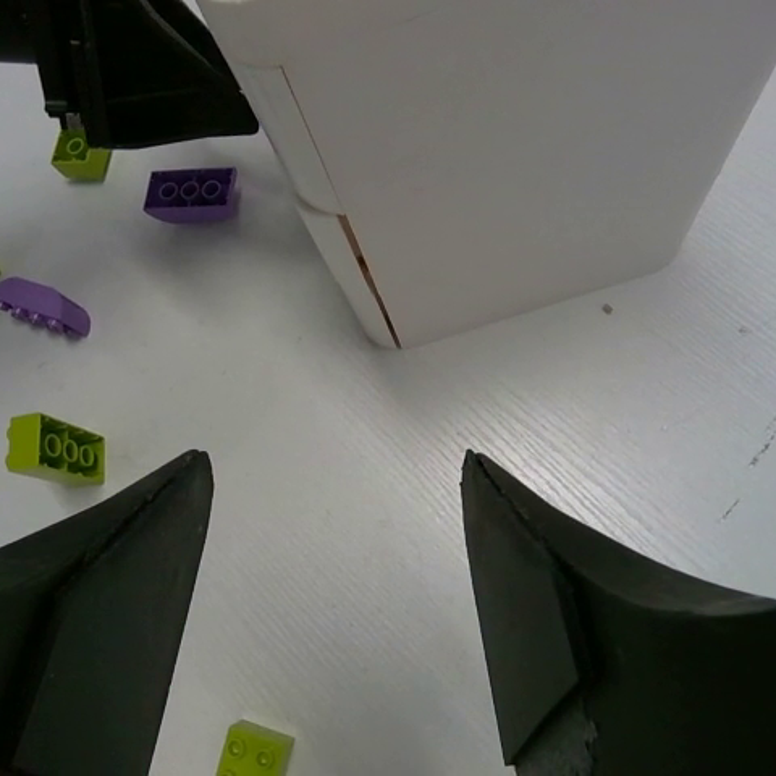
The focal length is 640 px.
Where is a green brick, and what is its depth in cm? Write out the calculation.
Pixel: (50, 448)
Endpoints: (50, 479), (63, 422)
Size in the image = sqrt((63 - 50)^2 + (479 - 422)^2) = 58 px
True size ≈ 3.4 cm
Distance from the camera = focal length * true size / size in the image = 640 * 3.4 / 58 = 37.5 cm
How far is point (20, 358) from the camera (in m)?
0.446
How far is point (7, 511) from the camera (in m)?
0.413
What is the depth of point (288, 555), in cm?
36.7
